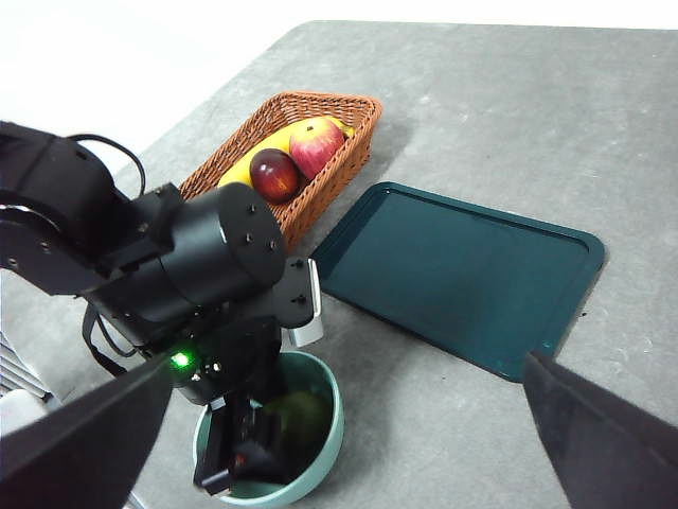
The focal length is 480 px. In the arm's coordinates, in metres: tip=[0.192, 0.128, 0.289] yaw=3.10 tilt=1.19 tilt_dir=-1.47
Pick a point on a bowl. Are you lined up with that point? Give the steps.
Bowl: at (327, 448)
Where the gripper would land, going straight down: below the picture
Gap right in the picture ≈ -0.082 m
Gap up in the picture ≈ 0.072 m
Picture right, in the arm's axes = (cos(yaw), sin(yaw)) = (cos(3.10), sin(3.10)) = (-0.999, 0.042)
Picture up, in the arm's axes = (-sin(yaw), cos(yaw)) = (-0.042, -0.999)
Move = gap right * picture right + gap up * picture up = -0.082 * (-0.999, 0.042) + 0.072 * (-0.042, -0.999) = (0.079, -0.075) m
New position = tip + move = (0.192, 0.128) + (0.079, -0.075) = (0.271, 0.053) m
Length of the move = sqrt(0.079^2 + (-0.075)^2) = 0.109 m
Lined up (within 0.02 m)? 0.109 >= 0.02, so no
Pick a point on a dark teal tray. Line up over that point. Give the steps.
Dark teal tray: at (456, 276)
Where the gripper would land, going straight down: below the picture
Gap right in the picture ≈ 0.024 m
Gap up in the picture ≈ 0.244 m
Picture right, in the arm's axes = (cos(yaw), sin(yaw)) = (cos(3.10), sin(3.10)) = (-0.999, 0.042)
Picture up, in the arm's axes = (-sin(yaw), cos(yaw)) = (-0.042, -0.999)
Move = gap right * picture right + gap up * picture up = 0.024 * (-0.999, 0.042) + 0.244 * (-0.042, -0.999) = (-0.034, -0.243) m
New position = tip + move = (0.192, 0.128) + (-0.034, -0.243) = (0.158, -0.115) m
Length of the move = sqrt((-0.034)^2 + (-0.243)^2) = 0.245 m
Lined up before the move (within 0.02 m)? 0.245 >= 0.02, so no
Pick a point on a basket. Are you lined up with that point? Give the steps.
Basket: at (317, 202)
Where the gripper would land, going straight down: below the picture
Gap right in the picture ≈ -0.109 m
Gap up in the picture ≈ 0.365 m
Picture right, in the arm's axes = (cos(yaw), sin(yaw)) = (cos(3.10), sin(3.10)) = (-0.999, 0.042)
Picture up, in the arm's axes = (-sin(yaw), cos(yaw)) = (-0.042, -0.999)
Move = gap right * picture right + gap up * picture up = -0.109 * (-0.999, 0.042) + 0.365 * (-0.042, -0.999) = (0.094, -0.369) m
New position = tip + move = (0.192, 0.128) + (0.094, -0.369) = (0.286, -0.241) m
Length of the move = sqrt(0.094^2 + (-0.369)^2) = 0.381 m
Lined up (within 0.02 m)? 0.381 >= 0.02, so no
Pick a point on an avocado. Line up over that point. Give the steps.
Avocado: at (300, 416)
Where the gripper would land, going straight down: below the picture
Gap right in the picture ≈ -0.105 m
Gap up in the picture ≈ 0.099 m
Picture right, in the arm's axes = (cos(yaw), sin(yaw)) = (cos(3.10), sin(3.10)) = (-0.999, 0.042)
Picture up, in the arm's axes = (-sin(yaw), cos(yaw)) = (-0.042, -0.999)
Move = gap right * picture right + gap up * picture up = -0.105 * (-0.999, 0.042) + 0.099 * (-0.042, -0.999) = (0.101, -0.103) m
New position = tip + move = (0.192, 0.128) + (0.101, -0.103) = (0.293, 0.025) m
Length of the move = sqrt(0.101^2 + (-0.103)^2) = 0.144 m
Lined up before the move (within 0.02 m)? 0.144 >= 0.02, so no
